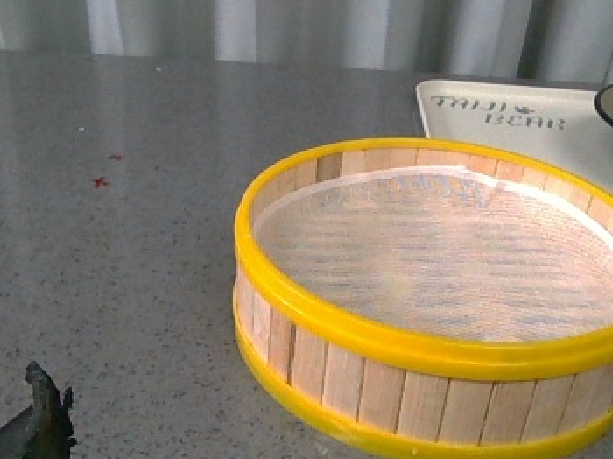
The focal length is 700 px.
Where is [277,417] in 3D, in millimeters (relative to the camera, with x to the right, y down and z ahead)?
(-13, 87, 318)

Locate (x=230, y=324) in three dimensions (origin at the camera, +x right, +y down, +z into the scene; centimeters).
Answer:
(-4.2, 5.2, 37.9)

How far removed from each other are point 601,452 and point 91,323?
0.860 ft

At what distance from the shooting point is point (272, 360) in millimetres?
320

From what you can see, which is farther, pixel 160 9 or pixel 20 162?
pixel 160 9

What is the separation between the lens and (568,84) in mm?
805

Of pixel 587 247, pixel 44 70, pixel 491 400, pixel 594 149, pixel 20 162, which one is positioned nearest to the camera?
pixel 491 400

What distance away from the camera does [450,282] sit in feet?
1.237

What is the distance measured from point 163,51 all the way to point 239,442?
2.007ft

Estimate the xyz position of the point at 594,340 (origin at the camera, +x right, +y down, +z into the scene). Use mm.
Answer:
(116, 45, 281)

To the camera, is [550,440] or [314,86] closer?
[550,440]

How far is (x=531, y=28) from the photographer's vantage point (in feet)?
2.693

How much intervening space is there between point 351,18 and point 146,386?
0.577 m

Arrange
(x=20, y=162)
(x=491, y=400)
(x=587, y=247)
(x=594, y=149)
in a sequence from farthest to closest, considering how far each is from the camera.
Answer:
(x=594, y=149), (x=20, y=162), (x=587, y=247), (x=491, y=400)

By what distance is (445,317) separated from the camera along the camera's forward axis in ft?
1.136

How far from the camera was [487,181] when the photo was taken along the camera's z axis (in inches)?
17.76

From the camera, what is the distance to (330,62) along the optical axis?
82.9cm

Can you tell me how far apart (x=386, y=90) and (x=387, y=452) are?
528 millimetres

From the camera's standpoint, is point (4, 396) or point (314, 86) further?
point (314, 86)

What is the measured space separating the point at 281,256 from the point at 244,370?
64mm

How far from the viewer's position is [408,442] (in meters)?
0.291

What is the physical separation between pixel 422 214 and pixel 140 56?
49.8 centimetres

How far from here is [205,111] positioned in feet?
2.222
